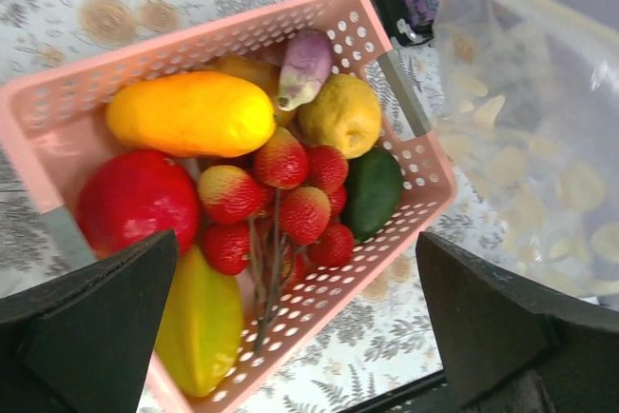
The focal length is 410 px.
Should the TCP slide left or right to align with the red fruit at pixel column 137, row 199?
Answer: left
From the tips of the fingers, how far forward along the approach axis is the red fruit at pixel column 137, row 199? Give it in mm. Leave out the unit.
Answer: 63
